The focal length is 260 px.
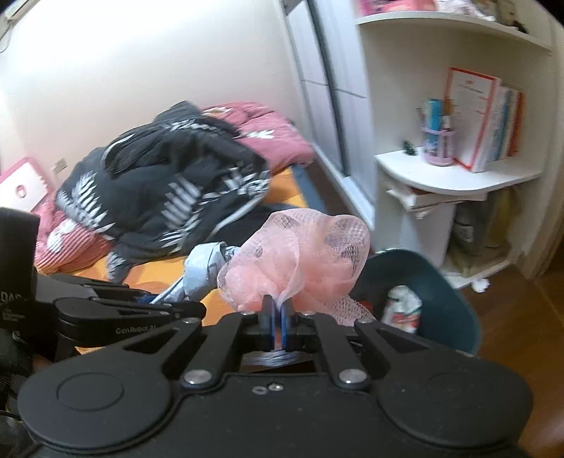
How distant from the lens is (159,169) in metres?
0.615

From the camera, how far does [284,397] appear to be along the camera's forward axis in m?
0.051

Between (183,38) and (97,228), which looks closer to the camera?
(97,228)

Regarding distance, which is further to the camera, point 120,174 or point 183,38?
point 183,38

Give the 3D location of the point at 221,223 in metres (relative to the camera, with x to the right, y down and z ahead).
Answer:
(-0.125, -0.041, 0.565)

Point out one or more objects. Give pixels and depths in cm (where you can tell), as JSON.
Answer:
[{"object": "bag", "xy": [204, 268], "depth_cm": 21.1}, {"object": "dark teal bin", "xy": [444, 303], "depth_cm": 33.2}, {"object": "red quilt", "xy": [268, 137]}, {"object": "pink mesh bath puff", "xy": [300, 254]}, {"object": "white corner shelf", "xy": [458, 180], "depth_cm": 53.9}]

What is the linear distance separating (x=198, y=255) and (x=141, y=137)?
590 millimetres

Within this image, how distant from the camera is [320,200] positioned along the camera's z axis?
0.652 m

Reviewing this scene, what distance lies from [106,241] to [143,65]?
1.317 meters

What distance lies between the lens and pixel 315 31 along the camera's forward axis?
83.3 centimetres

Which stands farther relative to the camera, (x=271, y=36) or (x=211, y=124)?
(x=271, y=36)

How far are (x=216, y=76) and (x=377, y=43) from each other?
121.7cm

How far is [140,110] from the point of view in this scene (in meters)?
1.417

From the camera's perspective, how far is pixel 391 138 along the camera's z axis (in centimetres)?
67.8

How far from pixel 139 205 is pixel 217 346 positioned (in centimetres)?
67.3

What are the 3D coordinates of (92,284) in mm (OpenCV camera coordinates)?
(-182, 42, 206)

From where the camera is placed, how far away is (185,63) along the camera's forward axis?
1290 millimetres

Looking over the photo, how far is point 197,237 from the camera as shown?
582mm
